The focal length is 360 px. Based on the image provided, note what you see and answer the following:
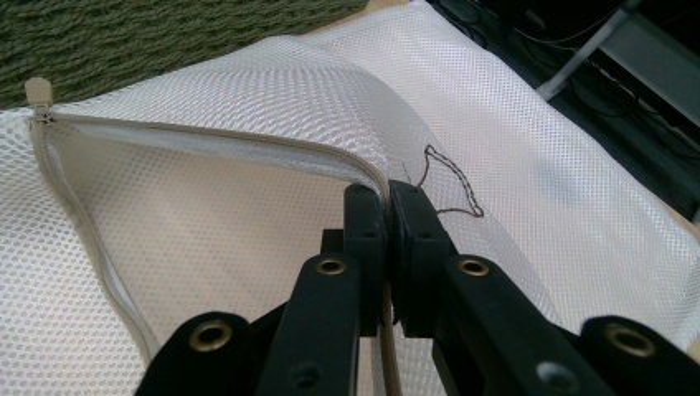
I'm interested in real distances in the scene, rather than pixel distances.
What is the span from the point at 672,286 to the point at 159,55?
0.43 m

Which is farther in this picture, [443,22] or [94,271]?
[443,22]

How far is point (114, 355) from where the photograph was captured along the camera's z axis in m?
0.18

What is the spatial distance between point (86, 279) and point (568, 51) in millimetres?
1820

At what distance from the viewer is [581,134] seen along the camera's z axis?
337 millimetres

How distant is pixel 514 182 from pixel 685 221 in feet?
0.62

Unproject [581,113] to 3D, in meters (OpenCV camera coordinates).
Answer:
(1.001, -0.365, 1.533)

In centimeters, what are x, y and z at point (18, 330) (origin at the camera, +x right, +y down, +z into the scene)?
(-16.6, 6.7, 17.9)

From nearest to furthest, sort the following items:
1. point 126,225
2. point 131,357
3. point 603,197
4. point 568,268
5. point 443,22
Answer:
point 131,357, point 126,225, point 568,268, point 603,197, point 443,22

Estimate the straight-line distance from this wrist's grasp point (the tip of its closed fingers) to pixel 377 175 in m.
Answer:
0.02

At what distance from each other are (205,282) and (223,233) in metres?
0.03

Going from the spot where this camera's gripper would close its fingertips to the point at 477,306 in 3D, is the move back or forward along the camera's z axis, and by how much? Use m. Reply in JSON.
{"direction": "back", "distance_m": 0.051}

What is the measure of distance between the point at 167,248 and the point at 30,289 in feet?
0.22

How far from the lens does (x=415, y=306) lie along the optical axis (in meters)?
0.08

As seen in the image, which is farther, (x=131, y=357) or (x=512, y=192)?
(x=512, y=192)

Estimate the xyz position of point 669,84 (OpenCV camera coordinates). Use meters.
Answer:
(1.130, -0.399, 1.259)

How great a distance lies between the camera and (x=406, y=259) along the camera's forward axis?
0.264 feet

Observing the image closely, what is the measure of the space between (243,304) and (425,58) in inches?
11.02

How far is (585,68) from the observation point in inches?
66.11

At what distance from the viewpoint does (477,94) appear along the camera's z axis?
34.2 centimetres

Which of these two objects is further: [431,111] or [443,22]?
[443,22]

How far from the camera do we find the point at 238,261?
8.69 inches

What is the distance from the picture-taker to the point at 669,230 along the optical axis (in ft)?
1.04

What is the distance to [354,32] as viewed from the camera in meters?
0.35

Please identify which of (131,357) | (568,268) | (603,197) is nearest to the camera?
(131,357)

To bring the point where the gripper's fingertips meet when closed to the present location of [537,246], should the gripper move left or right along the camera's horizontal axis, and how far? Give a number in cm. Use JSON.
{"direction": "right", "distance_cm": 14.0}

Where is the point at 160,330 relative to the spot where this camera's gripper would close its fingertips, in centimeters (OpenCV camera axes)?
(-11.1, 6.6, 8.2)
